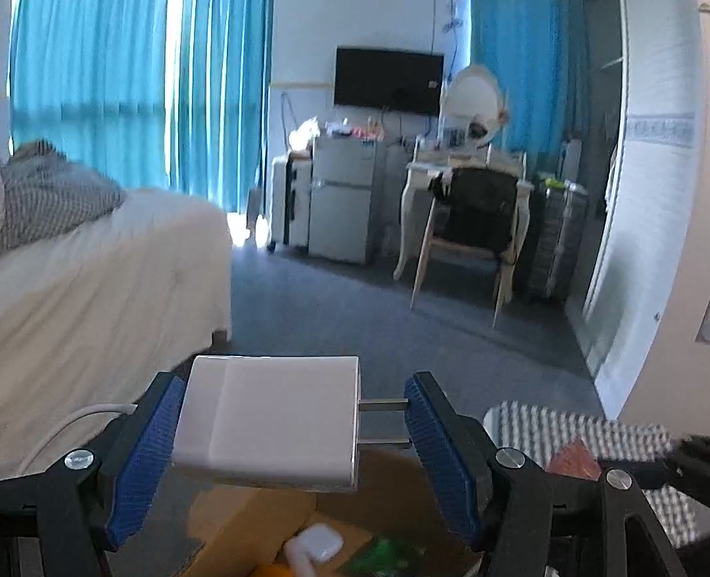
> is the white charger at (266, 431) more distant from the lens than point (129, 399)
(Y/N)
N.
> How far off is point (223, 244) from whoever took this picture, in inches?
About 55.4 inches.
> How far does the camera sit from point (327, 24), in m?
About 2.362 metres.
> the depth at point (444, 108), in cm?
About 233.8 centimetres.
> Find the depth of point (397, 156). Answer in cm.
About 261.0 centimetres.
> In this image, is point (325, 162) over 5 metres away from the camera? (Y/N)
N.
